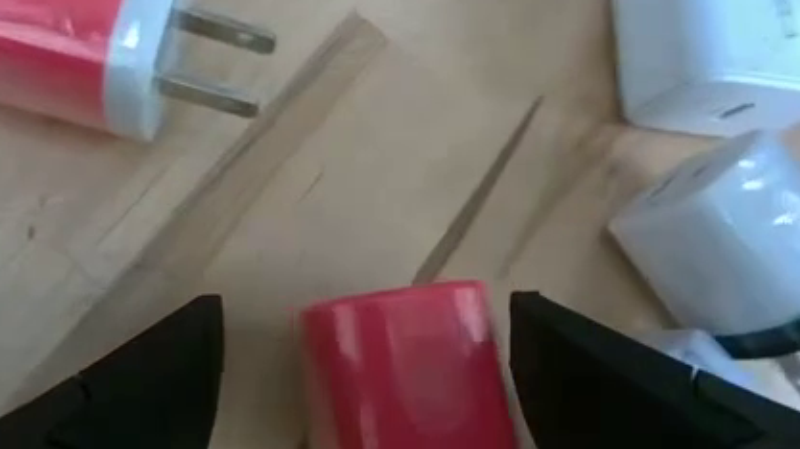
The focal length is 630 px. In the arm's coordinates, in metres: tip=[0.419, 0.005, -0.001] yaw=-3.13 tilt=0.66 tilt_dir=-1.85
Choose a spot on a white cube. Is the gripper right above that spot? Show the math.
White cube: pixel (733, 6)
Where the gripper would land: (381, 330)
Offset right in the image ~ 0.067 m
Offset up in the image ~ 0.061 m
Image right, in the arm's axes = (cos(yaw), sin(yaw)) = (cos(-3.13), sin(-3.13)) = (-1.000, -0.012)
Image up, in the arm's axes = (-sin(yaw), cos(yaw)) = (0.012, -1.000)
Move = offset right * image right + offset up * image up = 0.067 * (-1.000, -0.012) + 0.061 * (0.012, -1.000) = (-0.066, -0.062) m
Target = tip + move = (0.419, 0.005) + (-0.066, -0.062) = (0.353, -0.057) m
Distance to move = sqrt((-0.066)**2 + (-0.062)**2) = 0.091 m
Lined up (within 0.02 m)? 0.091 >= 0.02, so no
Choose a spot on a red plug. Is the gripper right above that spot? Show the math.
Red plug: pixel (411, 403)
Where the gripper would land: (381, 330)
Offset right in the image ~ -0.002 m
Offset up in the image ~ -0.012 m
Image right, in the arm's axes = (cos(yaw), sin(yaw)) = (cos(-3.13), sin(-3.13)) = (-1.000, -0.012)
Image up, in the arm's axes = (-sin(yaw), cos(yaw)) = (0.012, -1.000)
Move = offset right * image right + offset up * image up = -0.002 * (-1.000, -0.012) + (-0.012) * (0.012, -1.000) = (0.002, 0.012) m
Target = tip + move = (0.419, 0.005) + (0.002, 0.012) = (0.421, 0.017) m
Distance to move = sqrt(0.002**2 + 0.012**2) = 0.012 m
Lined up (within 0.02 m)? 0.012 < 0.02, so yes
